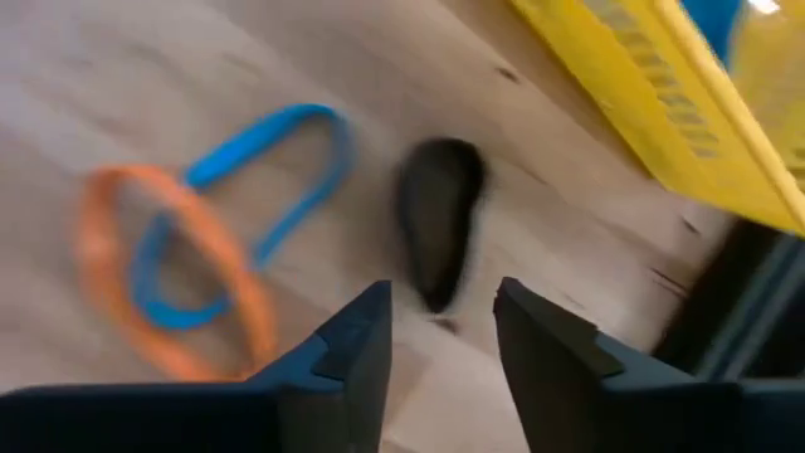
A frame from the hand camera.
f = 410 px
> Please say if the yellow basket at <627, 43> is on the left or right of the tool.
My answer: right.
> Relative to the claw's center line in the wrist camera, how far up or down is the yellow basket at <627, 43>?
You need 6.3 centimetres up.
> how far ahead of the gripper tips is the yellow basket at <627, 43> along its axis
About 2.0 centimetres along the axis.
